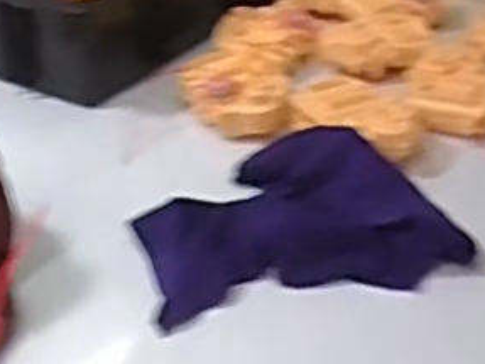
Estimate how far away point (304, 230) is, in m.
0.60
